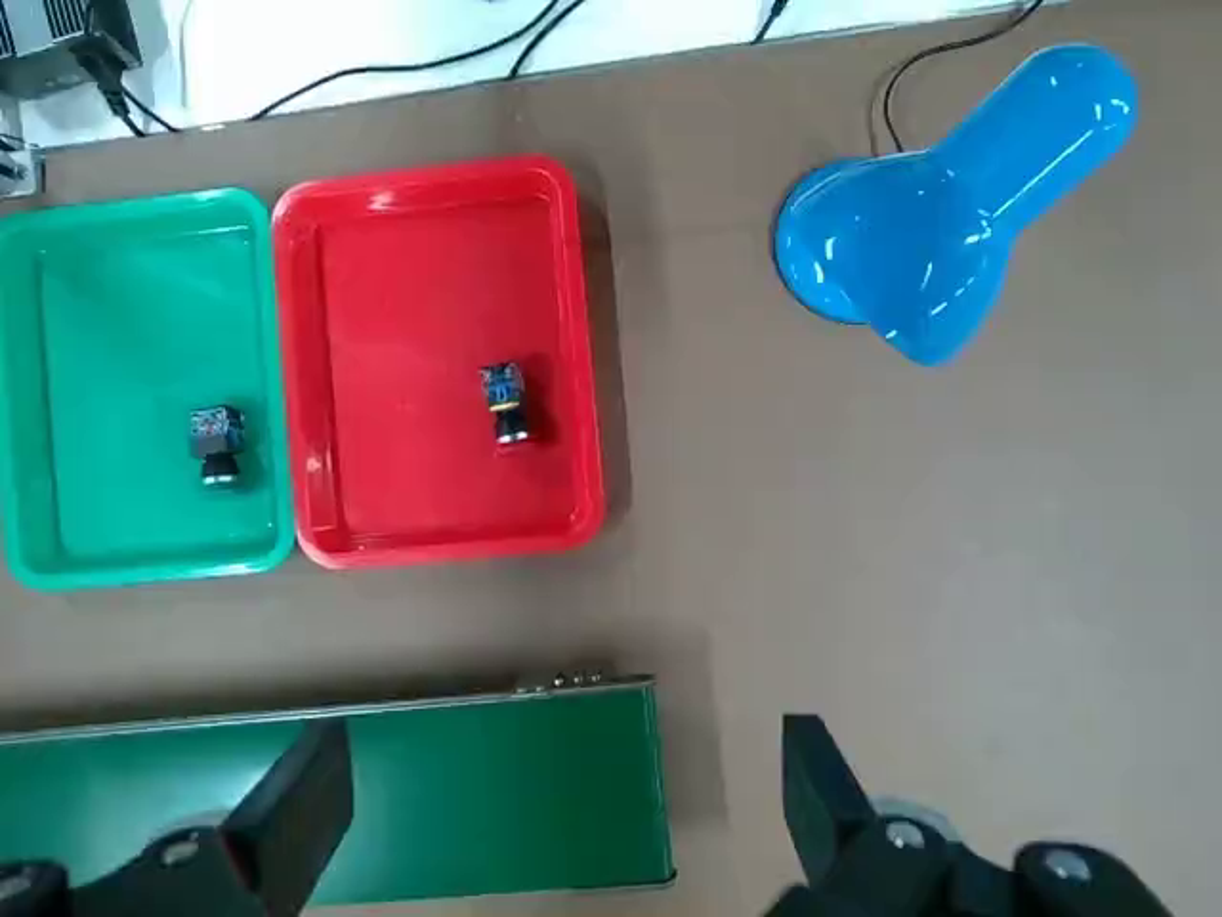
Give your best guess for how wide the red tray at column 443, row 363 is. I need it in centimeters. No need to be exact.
27
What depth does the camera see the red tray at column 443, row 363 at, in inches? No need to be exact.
26
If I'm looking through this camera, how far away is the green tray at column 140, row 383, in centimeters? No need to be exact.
67
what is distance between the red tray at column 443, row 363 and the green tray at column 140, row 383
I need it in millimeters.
281
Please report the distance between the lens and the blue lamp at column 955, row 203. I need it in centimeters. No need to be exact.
32
